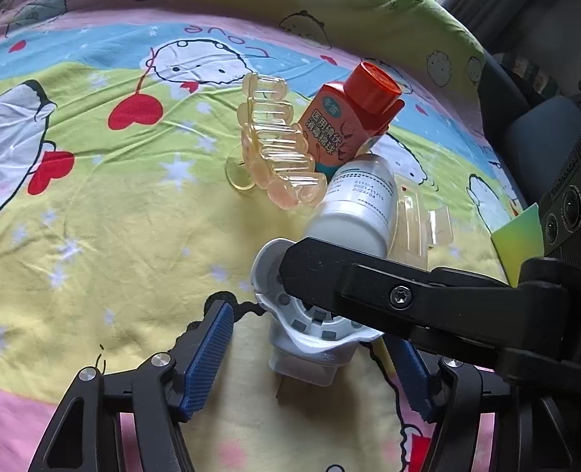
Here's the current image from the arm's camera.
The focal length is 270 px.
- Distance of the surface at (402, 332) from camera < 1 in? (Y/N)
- N
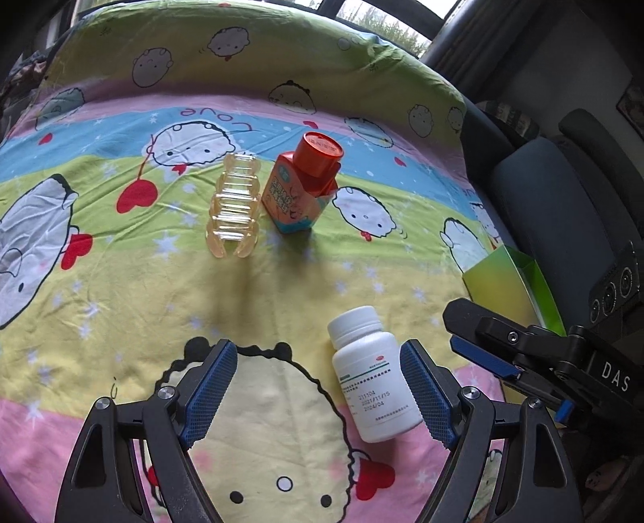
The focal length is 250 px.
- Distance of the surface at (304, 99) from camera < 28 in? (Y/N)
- Y
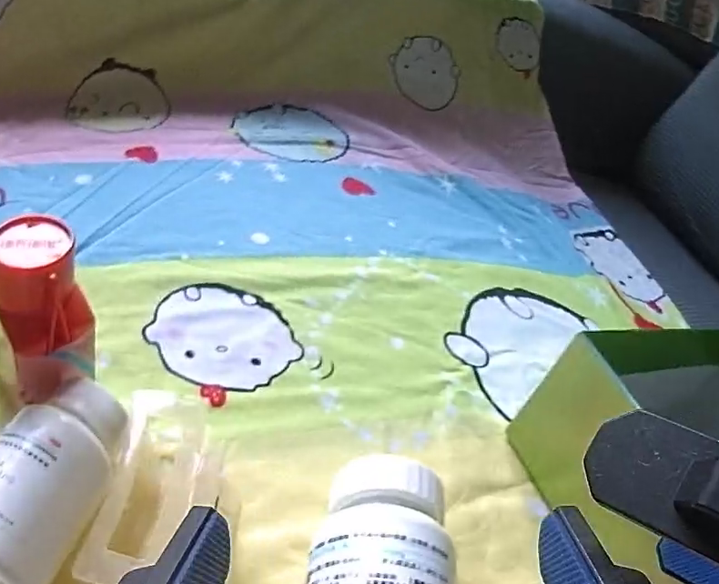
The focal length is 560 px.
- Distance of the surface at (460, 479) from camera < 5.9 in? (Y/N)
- N
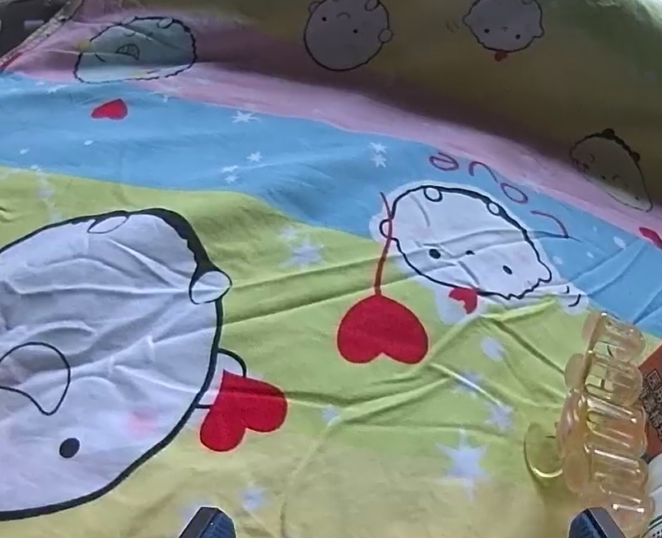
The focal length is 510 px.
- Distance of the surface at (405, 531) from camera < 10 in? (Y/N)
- Y
